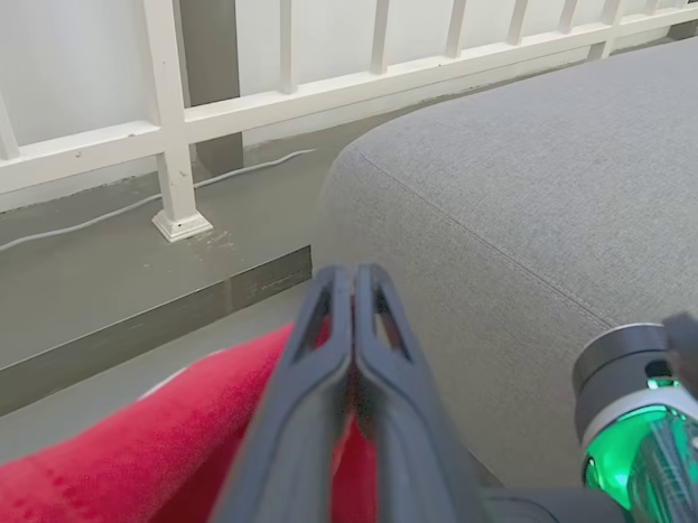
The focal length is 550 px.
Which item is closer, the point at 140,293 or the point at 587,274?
the point at 587,274

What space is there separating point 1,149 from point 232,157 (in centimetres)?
46.3

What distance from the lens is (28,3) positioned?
775 millimetres

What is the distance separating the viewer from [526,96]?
2.185 feet

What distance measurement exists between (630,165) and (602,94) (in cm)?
16.5

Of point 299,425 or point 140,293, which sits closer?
point 299,425

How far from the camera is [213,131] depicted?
79.4 cm

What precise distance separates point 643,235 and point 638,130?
188 mm

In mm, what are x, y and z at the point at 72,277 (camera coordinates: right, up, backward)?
(-390, -22, -757)

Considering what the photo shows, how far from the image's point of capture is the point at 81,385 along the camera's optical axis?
70.2 cm

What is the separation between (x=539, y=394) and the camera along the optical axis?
0.460m

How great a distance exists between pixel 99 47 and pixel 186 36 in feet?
0.482

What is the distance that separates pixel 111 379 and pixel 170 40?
449 millimetres

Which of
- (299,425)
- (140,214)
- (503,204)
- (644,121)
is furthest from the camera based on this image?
(140,214)

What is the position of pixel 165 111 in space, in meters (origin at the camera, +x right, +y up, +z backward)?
(-0.249, 0.205, -0.731)

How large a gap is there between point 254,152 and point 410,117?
51.6cm

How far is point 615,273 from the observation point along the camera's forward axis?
44.4cm

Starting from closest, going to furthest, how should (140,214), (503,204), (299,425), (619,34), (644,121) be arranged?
(299,425) < (503,204) < (644,121) < (140,214) < (619,34)

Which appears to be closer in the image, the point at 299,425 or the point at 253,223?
the point at 299,425

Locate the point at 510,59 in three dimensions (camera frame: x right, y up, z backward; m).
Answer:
(0.348, 0.435, -1.173)

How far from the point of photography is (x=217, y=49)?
0.943 metres

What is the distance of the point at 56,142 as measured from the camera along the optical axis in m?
0.681

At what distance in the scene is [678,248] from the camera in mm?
457
